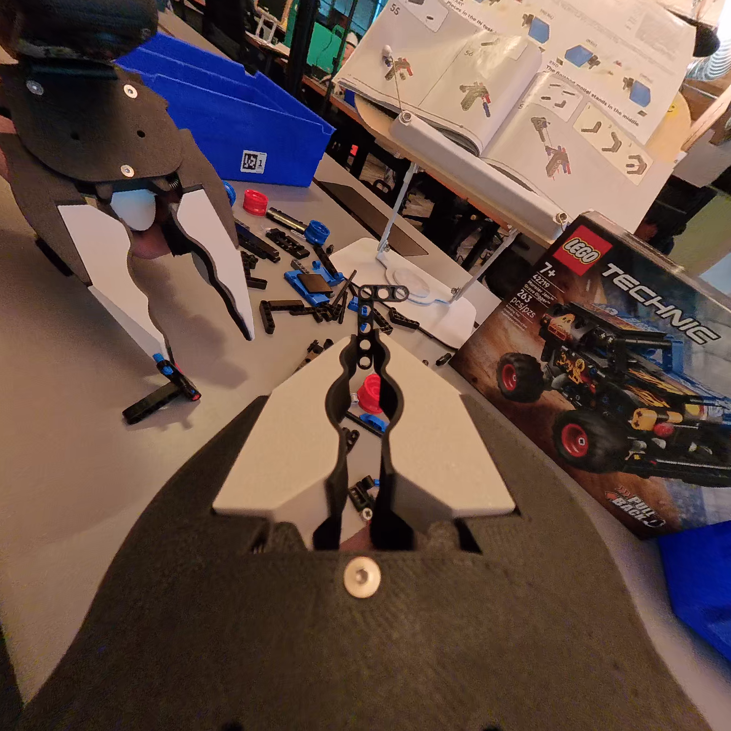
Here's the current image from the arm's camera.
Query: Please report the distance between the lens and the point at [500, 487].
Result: 0.068 meters
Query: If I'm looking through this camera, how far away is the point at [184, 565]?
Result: 0.054 meters
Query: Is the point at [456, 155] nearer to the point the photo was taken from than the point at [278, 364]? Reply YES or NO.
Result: NO
